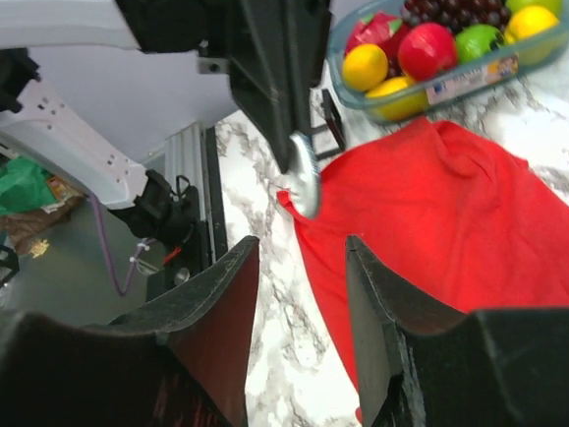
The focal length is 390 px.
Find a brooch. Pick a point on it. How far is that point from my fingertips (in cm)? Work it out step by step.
Where the fingertips would meet: pixel (301, 244), depth ≈ 14.9 cm
Brooch: pixel (307, 186), depth ≈ 17.2 cm
Forward = object depth − fingertip depth = 17.2 − 14.9 = 2.3 cm
Right of the fingertips ≈ 0.2 cm
Down from the fingertips ≈ -2.3 cm
Straight-line distance = √(forward² + right² + down²) = √(2.3² + 0.2² + (-2.3)²) = 3.3 cm
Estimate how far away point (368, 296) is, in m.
0.087
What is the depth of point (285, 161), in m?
0.189
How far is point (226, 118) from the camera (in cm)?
82.2
